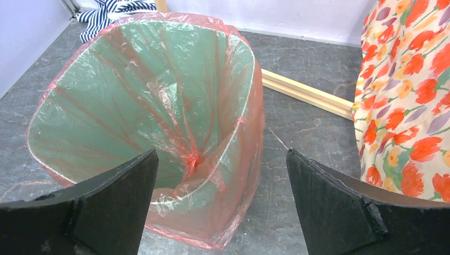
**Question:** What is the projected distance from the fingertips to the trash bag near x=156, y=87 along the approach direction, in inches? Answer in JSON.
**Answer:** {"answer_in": 7.8}

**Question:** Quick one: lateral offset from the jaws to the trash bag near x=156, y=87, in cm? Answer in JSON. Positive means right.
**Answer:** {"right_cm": -10.5}

